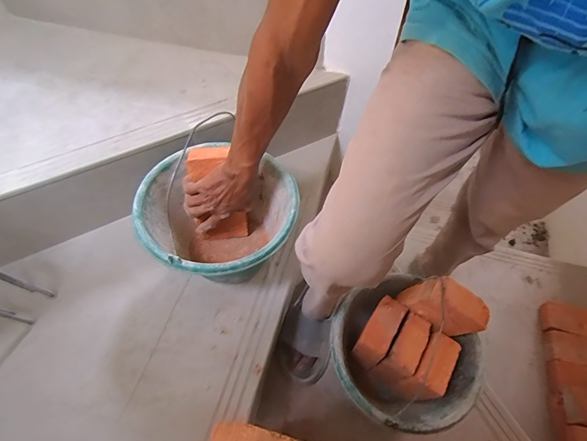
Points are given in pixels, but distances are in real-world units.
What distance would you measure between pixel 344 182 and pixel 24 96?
2.416 ft

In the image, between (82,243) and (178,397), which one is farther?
(82,243)

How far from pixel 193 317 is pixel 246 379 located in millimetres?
151

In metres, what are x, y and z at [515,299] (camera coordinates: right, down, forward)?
(0.677, 0.239, 1.028)

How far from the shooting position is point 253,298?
66.0 cm

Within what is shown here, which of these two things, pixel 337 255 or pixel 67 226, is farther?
pixel 67 226

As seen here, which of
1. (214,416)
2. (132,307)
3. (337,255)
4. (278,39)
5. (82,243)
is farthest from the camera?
(82,243)

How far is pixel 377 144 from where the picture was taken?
358mm

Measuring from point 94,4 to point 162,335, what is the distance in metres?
0.737

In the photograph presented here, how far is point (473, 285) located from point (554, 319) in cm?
21.8

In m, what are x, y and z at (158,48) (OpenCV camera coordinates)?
(-0.314, -0.401, 0.788)

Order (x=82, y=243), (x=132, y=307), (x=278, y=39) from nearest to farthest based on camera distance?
1. (x=278, y=39)
2. (x=132, y=307)
3. (x=82, y=243)

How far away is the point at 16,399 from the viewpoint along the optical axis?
0.548 m

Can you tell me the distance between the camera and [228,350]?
0.608m

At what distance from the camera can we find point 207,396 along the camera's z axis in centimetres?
56.9

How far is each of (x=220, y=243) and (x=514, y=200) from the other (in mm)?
534

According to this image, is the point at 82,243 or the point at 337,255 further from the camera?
the point at 82,243

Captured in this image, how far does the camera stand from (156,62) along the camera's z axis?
763mm

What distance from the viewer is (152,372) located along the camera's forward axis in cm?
58.8

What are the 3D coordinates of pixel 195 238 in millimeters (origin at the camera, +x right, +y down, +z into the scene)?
(-209, 37, 719)

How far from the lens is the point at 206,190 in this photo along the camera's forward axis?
1.907 ft

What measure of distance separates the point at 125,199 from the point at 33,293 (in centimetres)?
24.0

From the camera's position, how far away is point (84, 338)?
0.608 meters
